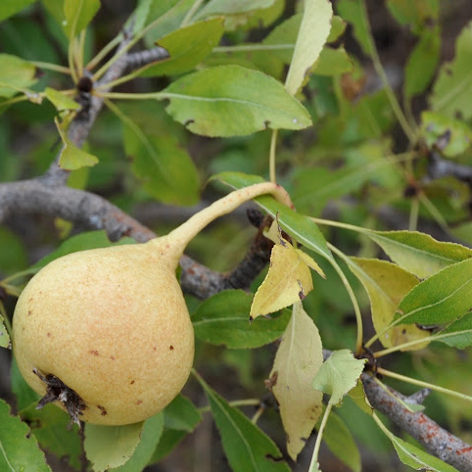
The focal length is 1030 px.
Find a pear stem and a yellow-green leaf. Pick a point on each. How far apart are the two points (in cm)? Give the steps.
Pear stem: pixel (214, 212), depth ≈ 20.8 cm
Yellow-green leaf: pixel (298, 379), depth ≈ 20.2 cm
Gap in the image plane ≈ 3.7 cm
Depth gap = 20.8 − 20.2 = 0.6 cm
Straight-line distance = √(gap in the image plane² + depth gap²) = √(3.7² + 0.6²) = 3.7 cm
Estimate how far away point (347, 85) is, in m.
0.301
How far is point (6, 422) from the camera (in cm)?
21.1
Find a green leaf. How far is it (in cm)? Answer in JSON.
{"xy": [8, 458], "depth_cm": 20.8}
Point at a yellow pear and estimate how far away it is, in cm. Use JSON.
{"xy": [113, 325], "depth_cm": 18.6}
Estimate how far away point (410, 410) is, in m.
0.211
